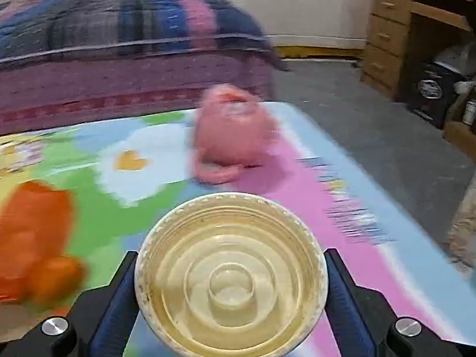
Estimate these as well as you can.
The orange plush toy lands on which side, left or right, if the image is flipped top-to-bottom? Left.
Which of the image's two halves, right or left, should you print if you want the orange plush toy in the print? Left.
